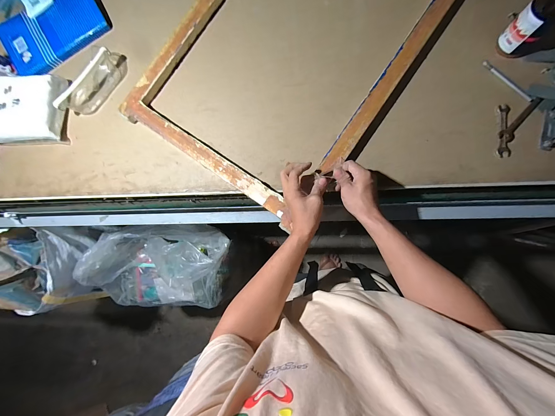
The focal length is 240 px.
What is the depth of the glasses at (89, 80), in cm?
60.9
